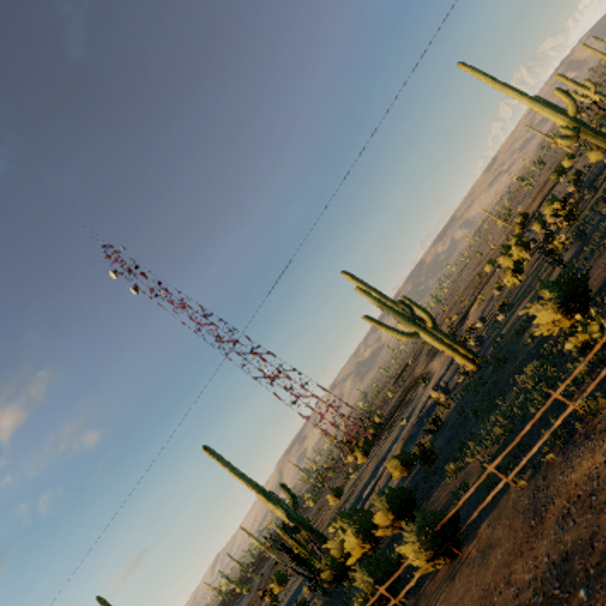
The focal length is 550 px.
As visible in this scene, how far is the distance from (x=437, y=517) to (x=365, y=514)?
31.8 ft

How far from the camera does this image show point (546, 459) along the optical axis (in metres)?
12.5

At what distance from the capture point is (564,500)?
10477 millimetres

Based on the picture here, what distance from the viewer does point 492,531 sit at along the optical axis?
13.1 metres

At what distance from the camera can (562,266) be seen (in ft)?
95.6

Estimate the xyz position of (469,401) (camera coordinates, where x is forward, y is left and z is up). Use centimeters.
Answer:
(2744, -827, -484)

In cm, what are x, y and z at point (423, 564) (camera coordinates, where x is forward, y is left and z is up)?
(1504, -327, -703)

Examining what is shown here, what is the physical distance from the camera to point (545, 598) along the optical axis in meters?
8.78

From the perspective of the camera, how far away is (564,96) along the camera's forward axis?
91.2 ft

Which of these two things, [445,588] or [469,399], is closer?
[445,588]

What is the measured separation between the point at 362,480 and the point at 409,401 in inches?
712

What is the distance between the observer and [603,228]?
24.8 meters

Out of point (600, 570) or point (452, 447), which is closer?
point (600, 570)

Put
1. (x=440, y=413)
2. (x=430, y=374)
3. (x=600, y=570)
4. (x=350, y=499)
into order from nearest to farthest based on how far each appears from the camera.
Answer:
(x=600, y=570) < (x=440, y=413) < (x=350, y=499) < (x=430, y=374)

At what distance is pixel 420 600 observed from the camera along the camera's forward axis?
48.8 feet

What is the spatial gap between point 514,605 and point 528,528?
2.02 m

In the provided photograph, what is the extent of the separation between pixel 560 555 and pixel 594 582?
153cm

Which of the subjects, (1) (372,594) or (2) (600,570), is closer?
(2) (600,570)

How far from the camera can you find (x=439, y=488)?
21073 millimetres

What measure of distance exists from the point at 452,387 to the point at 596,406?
26.3 metres

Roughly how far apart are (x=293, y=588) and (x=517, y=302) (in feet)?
100

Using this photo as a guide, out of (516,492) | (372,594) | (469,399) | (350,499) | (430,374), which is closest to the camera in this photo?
(516,492)

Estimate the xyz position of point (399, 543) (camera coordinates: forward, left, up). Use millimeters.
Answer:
(21084, -3684, -9105)
